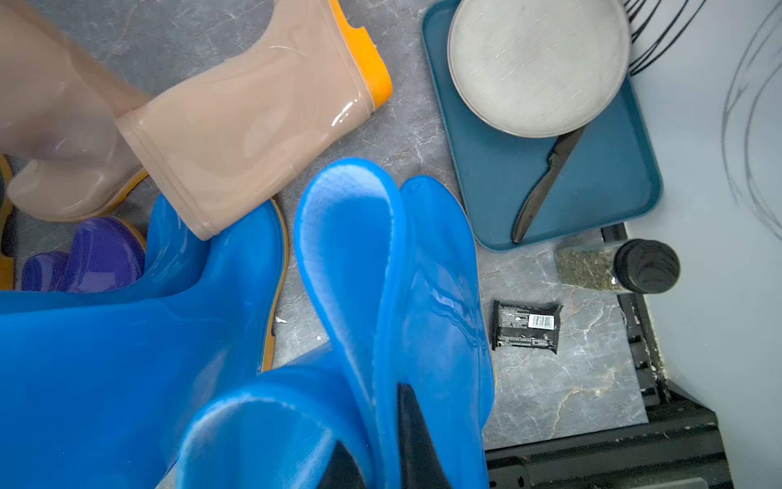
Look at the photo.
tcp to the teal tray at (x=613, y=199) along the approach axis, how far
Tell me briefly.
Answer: 253 mm more.
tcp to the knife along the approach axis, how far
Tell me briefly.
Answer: 267 mm more.
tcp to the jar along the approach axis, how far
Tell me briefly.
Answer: 145 mm more.
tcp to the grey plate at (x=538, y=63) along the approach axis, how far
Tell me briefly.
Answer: 328 mm more.
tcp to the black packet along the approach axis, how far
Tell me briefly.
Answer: 183 mm more.
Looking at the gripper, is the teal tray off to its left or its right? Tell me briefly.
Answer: Right.
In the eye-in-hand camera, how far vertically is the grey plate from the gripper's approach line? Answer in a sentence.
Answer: Moving 123 mm up aligns it.
